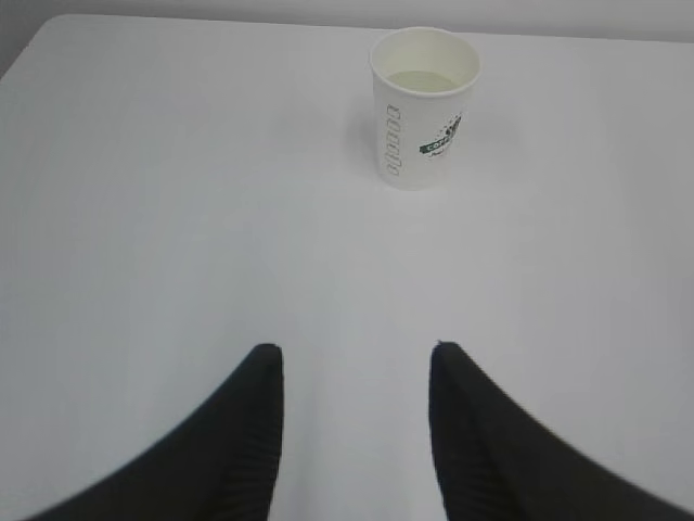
What's nearer the camera in this picture, the paper cup at (424,107) or point (663,160)? -> The paper cup at (424,107).
What's nearer the camera in this picture, point (175,24) or point (60,276)? -> Point (60,276).
What's nearer the camera in this picture, point (549,331) or point (544,211)? -> Point (549,331).
What's the as-the-crow-flies distance from point (544,211) to the paper cup at (424,107)? -> 15.1 cm.
